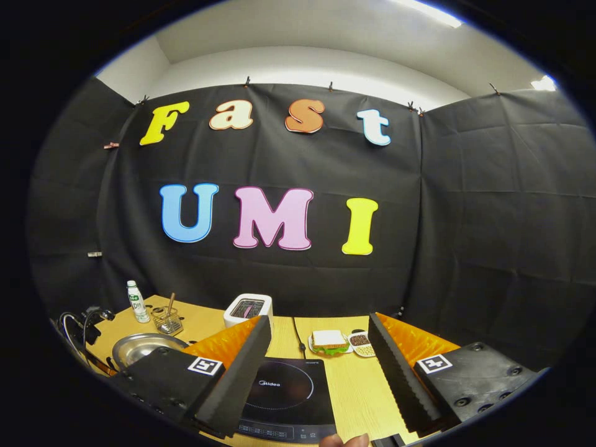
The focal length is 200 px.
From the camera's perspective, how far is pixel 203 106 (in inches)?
35.51

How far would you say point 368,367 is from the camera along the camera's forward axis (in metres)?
0.40

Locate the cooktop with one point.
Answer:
(287, 391)

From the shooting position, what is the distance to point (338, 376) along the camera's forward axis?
37.8 cm

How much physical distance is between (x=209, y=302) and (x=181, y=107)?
128.5 cm

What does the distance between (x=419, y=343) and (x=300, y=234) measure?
873 mm

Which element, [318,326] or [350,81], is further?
[350,81]

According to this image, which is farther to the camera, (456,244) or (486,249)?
(456,244)

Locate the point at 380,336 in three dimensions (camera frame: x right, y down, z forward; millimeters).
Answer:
(51, 82, 102)

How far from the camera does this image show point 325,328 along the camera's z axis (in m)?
0.68

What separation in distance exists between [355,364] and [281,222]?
2.412 feet

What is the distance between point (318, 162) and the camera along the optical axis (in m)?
0.96

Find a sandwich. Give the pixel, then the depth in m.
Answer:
[327, 341], 0.520 m

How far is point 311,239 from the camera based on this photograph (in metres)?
0.95

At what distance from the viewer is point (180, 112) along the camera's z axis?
865mm

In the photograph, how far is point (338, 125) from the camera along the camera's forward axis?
968mm

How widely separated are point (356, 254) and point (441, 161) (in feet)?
2.49

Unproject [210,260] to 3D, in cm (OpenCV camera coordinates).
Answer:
(-43.8, 20.4, 92.2)

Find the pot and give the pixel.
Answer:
(141, 347)

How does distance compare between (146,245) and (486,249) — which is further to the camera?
(146,245)
